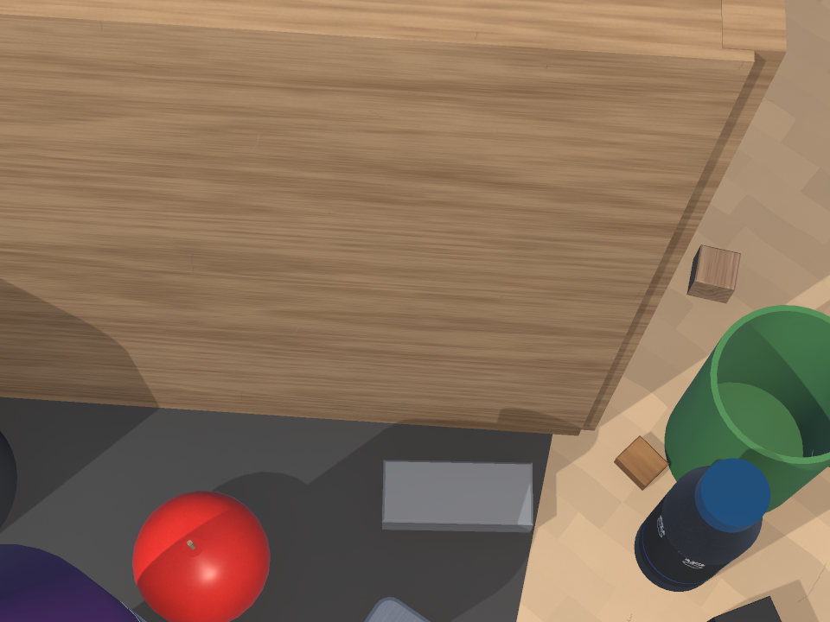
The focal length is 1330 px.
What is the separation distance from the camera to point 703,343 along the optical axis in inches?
29.12

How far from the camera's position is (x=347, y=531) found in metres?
0.700

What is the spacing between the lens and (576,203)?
1.486 feet

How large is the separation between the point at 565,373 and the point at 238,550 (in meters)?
0.178

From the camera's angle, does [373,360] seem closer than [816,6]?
Yes

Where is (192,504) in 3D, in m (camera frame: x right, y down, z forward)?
(-0.108, 0.094, 0.648)

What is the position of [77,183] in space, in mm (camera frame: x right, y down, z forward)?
(-118, -44, 464)

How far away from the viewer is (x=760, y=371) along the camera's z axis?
0.705 m

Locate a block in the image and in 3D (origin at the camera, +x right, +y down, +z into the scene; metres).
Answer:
(641, 462), at (0.119, 0.080, 0.703)

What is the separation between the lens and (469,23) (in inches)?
14.43

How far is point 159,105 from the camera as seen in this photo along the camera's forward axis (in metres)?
0.409

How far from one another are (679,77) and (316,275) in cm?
19.9

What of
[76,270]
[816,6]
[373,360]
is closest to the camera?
[76,270]

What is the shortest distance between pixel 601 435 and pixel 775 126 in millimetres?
220

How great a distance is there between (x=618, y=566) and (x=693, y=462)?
0.231 feet

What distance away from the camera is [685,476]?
24.21 inches

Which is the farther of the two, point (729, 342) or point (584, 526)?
point (584, 526)

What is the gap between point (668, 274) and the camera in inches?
20.22

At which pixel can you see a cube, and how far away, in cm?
(713, 274), 73.0 cm
